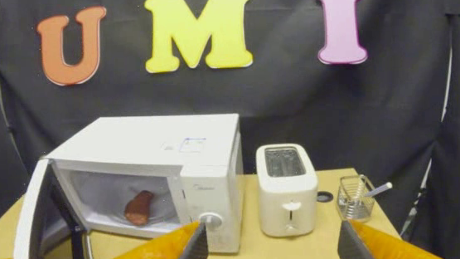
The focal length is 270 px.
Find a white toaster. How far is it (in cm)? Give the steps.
Location: (287, 176)
Edge pixels: (258, 191), (316, 188)
Size in the image = √((316 − 258)² + (191 − 188)²) = 58 px
True size ≈ 12.1 cm
Depth = focal length × true size / size in the image = 270 × 12.1 / 58 = 56.3 cm
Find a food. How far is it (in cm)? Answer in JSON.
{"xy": [136, 211], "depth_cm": 55.6}
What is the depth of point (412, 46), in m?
0.814
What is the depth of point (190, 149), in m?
0.504
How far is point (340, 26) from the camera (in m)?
0.798
